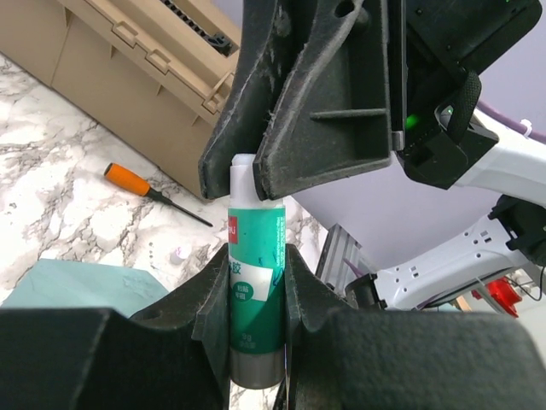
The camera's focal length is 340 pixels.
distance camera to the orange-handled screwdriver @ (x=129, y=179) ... 49.3 cm
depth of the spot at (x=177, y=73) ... 43.4 cm
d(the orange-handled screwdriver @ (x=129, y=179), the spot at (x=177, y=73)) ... 17.2 cm
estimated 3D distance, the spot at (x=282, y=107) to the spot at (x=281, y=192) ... 2.9 cm
